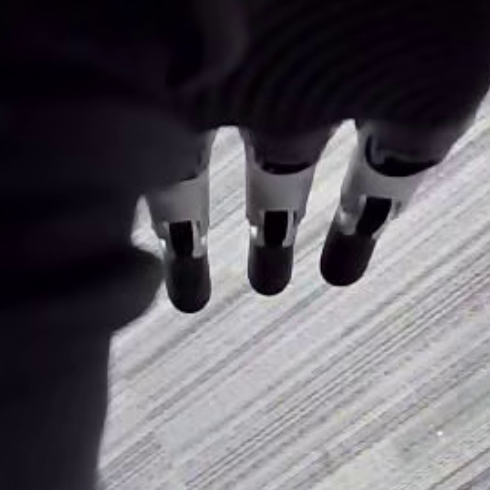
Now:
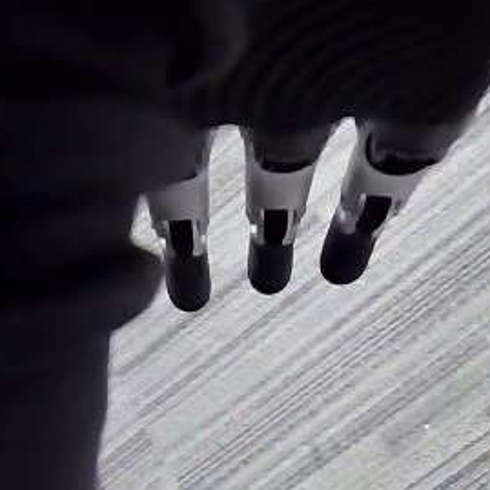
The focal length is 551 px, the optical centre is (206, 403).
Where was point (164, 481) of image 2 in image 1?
[172, 485]
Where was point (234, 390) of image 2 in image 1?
[244, 395]
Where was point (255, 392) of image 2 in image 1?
[266, 397]
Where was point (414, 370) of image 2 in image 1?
[427, 377]
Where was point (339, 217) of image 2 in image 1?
on the gripper
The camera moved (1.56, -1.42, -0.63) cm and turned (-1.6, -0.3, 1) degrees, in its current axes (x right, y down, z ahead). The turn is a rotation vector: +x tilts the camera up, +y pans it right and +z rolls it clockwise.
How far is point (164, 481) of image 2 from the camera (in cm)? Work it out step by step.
In image 1: (172, 485)
Lens distortion: small
Without the rotation = (172, 485) rotated by (1.6, 0.3, -1) degrees = (176, 470)
Shift in x = 176 - 164 = 12 px
Pixels from centre = 176 - 206 = -30 px
Depth = (focal length × move right - pixels from centre × move ahead) / shift = (551 × 1.56 - (-30) × (-0.63)) / 12 = (859.56 - 18.9) / 12 = 840.66 / 12 = 70.1 cm
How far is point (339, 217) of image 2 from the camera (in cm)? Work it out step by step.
In image 1: it moves with the camera, so can't triangulate
Depth by eye ≈ 15.1 cm
